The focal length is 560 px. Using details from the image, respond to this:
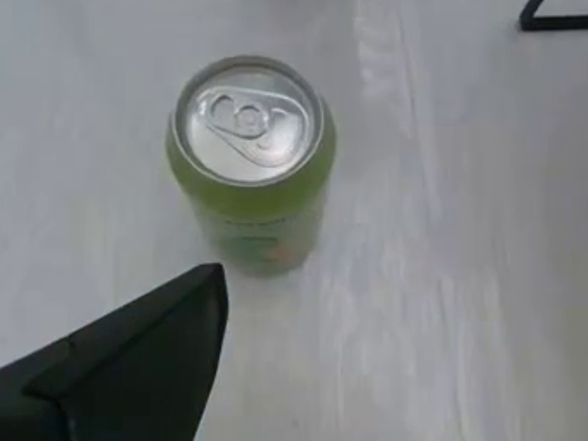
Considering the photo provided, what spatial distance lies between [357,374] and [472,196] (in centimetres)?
13.0

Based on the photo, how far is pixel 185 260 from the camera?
0.328m

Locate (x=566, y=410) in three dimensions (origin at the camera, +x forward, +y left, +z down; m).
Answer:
(0.301, -0.154, 0.108)

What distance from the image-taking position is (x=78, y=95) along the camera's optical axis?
0.359 m

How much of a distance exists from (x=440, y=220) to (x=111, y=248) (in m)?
0.191

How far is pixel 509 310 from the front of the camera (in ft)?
1.045

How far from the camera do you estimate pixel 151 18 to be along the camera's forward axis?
378 millimetres

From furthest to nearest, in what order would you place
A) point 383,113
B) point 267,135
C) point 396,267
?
point 383,113 → point 396,267 → point 267,135

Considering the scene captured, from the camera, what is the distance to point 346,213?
1.103 feet

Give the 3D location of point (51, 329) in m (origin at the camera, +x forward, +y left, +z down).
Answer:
(0.316, 0.126, 0.057)

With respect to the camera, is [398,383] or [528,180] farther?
[528,180]

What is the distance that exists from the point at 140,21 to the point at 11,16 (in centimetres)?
7.9

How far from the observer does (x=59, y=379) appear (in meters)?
0.069

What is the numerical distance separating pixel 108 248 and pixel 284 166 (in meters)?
0.159

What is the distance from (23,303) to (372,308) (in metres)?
0.188

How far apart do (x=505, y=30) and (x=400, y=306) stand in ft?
0.701

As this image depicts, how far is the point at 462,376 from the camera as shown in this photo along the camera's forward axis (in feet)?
1.008

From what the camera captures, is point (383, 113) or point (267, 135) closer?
point (267, 135)

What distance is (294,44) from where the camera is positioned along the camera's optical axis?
0.372 m

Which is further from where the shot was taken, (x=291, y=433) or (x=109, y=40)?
(x=109, y=40)

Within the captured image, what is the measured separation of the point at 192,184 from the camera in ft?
0.711

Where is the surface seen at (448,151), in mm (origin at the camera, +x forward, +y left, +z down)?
(349, -100, -44)

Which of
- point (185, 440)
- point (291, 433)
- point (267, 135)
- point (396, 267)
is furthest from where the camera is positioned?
point (396, 267)
